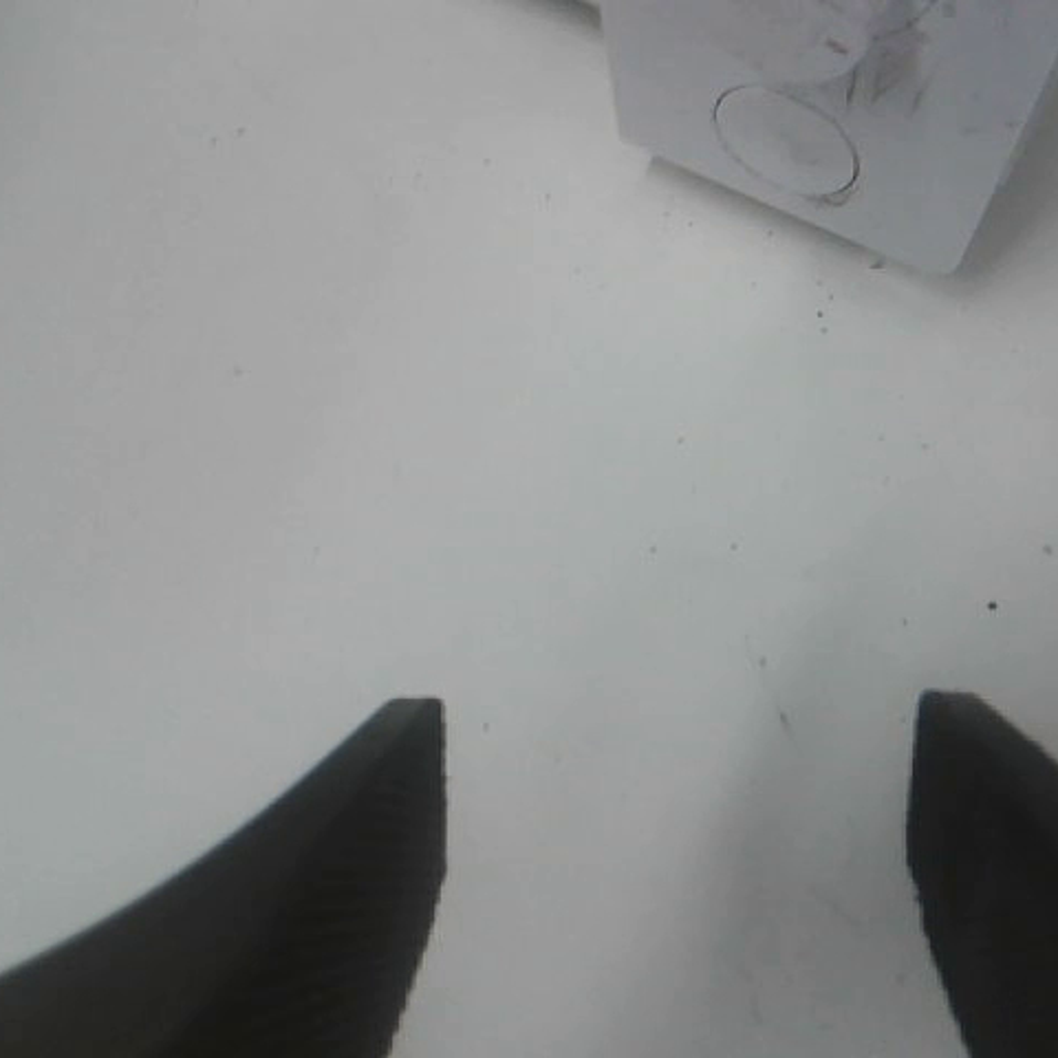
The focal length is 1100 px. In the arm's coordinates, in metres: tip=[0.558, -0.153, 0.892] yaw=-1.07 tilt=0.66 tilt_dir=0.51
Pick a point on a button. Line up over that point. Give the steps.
Button: pixel (785, 142)
Going straight down, the gripper lands at: (665, 804)
Offset right in the picture ≈ 0.027 m
Offset up in the picture ≈ 0.138 m
Picture right, in the arm's axes = (cos(yaw), sin(yaw)) = (cos(-1.07), sin(-1.07)) = (0.480, -0.877)
Picture up, in the arm's axes = (-sin(yaw), cos(yaw)) = (0.877, 0.480)
Move = offset right × picture right + offset up × picture up = 0.027 × (0.480, -0.877) + 0.138 × (0.877, 0.480) = (0.134, 0.043) m
New position = tip + move = (0.558, -0.153) + (0.134, 0.043) = (0.692, -0.110) m
Distance to move = √(0.134² + 0.043²) = 0.141 m
Lined up before the move (within 0.02 m)? 0.141 ≥ 0.02, so no
